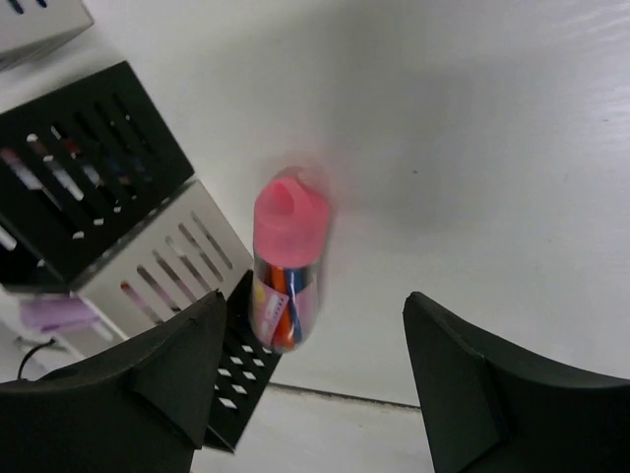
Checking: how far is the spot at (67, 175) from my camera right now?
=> 19.1cm
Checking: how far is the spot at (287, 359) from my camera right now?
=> 38.1cm
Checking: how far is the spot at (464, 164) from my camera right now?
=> 18.5cm
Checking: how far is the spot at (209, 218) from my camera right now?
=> 26.2cm
